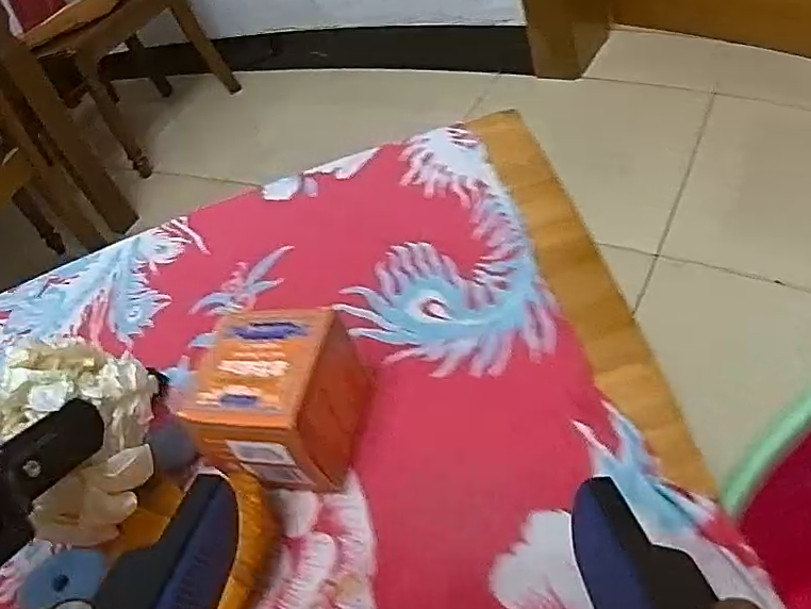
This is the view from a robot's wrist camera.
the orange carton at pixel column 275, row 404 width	6.0 centimeters.
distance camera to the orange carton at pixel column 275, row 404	19.7 centimeters.
